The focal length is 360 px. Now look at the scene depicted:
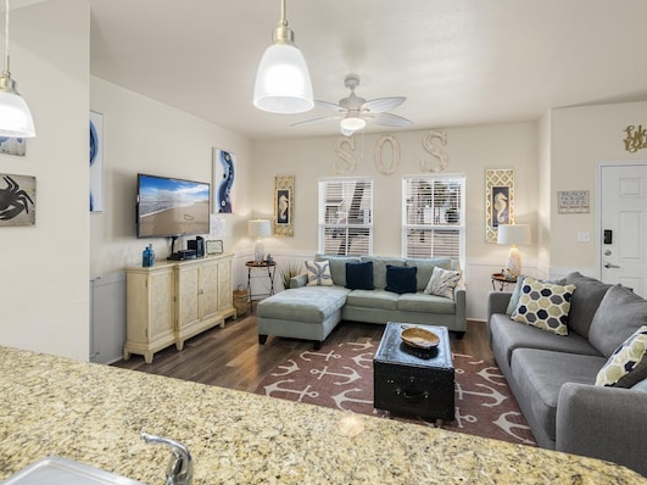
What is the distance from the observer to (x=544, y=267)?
4425 mm

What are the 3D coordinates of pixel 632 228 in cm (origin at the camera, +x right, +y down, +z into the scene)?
(340, -16, 397)

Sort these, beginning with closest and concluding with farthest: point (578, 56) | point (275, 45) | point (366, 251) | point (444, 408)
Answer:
1. point (275, 45)
2. point (444, 408)
3. point (578, 56)
4. point (366, 251)

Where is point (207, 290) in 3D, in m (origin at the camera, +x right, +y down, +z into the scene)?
(-1.38, 0.57, 4.31)

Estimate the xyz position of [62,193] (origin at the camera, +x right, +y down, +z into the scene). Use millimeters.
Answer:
(-1462, -278, 2016)

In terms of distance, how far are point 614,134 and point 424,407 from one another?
12.2 feet

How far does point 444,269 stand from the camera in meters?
4.65

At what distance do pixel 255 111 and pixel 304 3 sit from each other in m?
2.30

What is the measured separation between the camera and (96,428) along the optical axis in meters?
0.90

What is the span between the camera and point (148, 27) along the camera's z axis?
244cm

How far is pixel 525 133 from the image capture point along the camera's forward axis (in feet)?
15.6

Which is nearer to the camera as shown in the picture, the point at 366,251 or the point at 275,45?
the point at 275,45

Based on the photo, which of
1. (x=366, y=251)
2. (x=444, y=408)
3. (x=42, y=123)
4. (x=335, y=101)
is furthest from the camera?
(x=366, y=251)

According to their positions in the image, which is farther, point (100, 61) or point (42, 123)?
point (100, 61)

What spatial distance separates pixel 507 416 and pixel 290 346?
2.12m

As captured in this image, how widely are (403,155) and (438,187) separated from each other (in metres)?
0.68

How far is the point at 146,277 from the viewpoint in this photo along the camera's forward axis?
3.48 m

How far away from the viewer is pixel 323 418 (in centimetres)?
95

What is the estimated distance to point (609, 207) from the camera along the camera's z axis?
4.02m

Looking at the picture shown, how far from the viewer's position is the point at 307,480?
2.36ft

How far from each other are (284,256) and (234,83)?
304 centimetres

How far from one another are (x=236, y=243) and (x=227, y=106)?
2143mm

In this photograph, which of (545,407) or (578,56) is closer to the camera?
(545,407)
